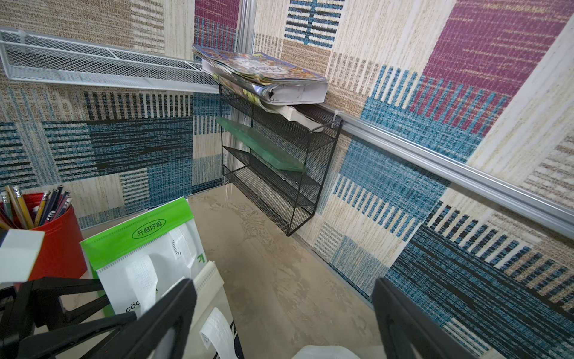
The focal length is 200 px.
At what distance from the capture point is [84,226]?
0.566 m

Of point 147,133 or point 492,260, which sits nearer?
point 492,260

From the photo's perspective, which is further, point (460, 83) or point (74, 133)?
point (74, 133)

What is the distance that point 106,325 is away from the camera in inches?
7.64

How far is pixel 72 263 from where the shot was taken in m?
0.404

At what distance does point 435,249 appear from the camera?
43.5 centimetres

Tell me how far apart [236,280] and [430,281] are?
1.493 feet

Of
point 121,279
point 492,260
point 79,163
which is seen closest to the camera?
point 121,279

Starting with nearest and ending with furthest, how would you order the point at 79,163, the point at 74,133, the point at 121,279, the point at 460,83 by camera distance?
the point at 121,279
the point at 460,83
the point at 74,133
the point at 79,163

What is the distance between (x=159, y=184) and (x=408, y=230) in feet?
2.423

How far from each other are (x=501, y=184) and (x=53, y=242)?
759mm

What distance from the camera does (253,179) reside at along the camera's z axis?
77.3 centimetres

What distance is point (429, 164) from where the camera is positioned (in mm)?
374

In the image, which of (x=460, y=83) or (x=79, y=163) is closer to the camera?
(x=460, y=83)

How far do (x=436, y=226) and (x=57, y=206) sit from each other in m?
0.759

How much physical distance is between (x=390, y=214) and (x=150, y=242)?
0.481m

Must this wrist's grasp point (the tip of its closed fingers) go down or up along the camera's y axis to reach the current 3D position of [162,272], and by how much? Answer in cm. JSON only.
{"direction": "down", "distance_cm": 6.0}

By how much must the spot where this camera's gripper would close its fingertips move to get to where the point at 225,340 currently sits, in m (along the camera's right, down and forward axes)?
(-0.063, 0.112, 0.121)

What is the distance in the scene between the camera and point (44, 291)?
0.678ft

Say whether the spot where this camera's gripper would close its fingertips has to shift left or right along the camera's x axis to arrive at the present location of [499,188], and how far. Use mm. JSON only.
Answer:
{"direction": "right", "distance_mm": 341}

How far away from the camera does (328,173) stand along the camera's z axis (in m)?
0.574

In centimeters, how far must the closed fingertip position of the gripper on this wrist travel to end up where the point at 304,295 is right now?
48.3

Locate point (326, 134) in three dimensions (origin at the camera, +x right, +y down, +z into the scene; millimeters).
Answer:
(105, -100, 499)

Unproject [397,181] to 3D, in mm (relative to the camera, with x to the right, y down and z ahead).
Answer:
(257, 8, 454)

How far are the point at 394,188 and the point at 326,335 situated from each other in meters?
0.344

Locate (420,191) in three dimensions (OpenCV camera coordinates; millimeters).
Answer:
(290, 28, 429)

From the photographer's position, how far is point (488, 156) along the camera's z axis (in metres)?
0.344
